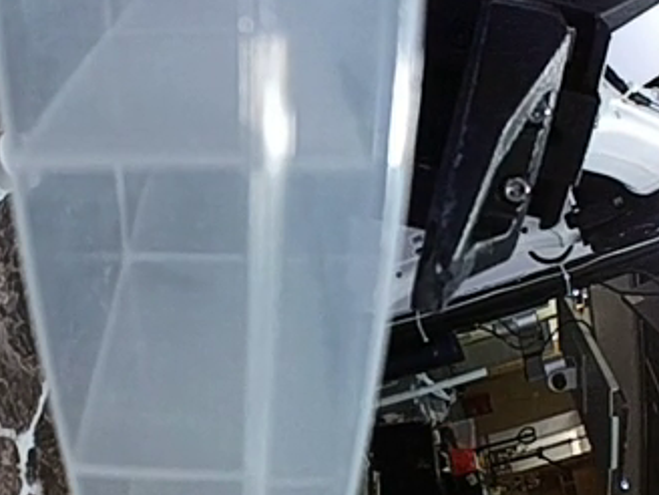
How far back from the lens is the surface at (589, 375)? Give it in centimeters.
94.7
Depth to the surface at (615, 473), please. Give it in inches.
33.2
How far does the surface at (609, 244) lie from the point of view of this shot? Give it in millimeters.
508
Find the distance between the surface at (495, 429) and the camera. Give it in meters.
4.547
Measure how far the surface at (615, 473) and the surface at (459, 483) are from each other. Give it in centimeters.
325.4
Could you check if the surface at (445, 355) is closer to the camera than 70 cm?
No
